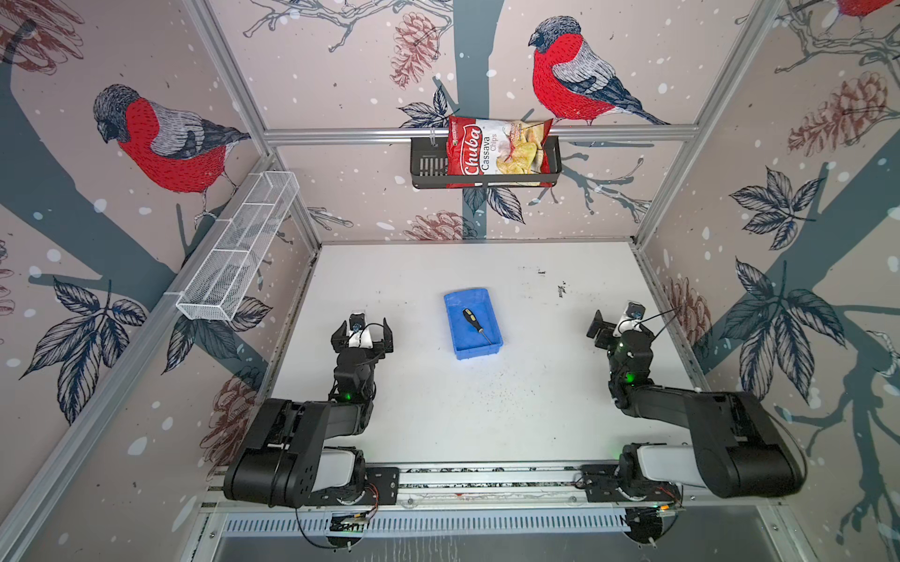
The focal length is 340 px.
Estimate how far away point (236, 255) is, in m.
0.781
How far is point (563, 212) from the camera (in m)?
1.199
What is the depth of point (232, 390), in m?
0.839
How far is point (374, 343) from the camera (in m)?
0.791
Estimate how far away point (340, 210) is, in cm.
117.9
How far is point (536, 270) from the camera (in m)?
1.148
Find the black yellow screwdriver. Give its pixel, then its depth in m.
(467, 313), 1.010 m
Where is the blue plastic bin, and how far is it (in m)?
(468, 343), 0.983 m
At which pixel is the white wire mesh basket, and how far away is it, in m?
(219, 285), 0.716 m
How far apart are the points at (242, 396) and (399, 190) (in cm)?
72.8
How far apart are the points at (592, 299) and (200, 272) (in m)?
1.023
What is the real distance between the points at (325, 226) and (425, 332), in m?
0.558
